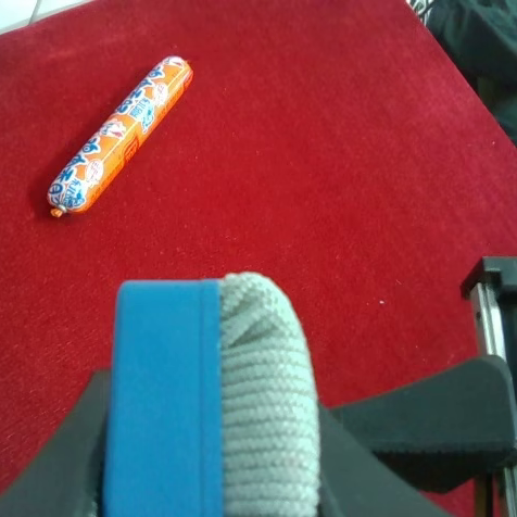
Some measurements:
the red-orange sausage stick located at <121, 135> breadth (millimeters) ... 30
the red-orange sausage stick located at <121, 135> distance from lens (millimeters) ... 445
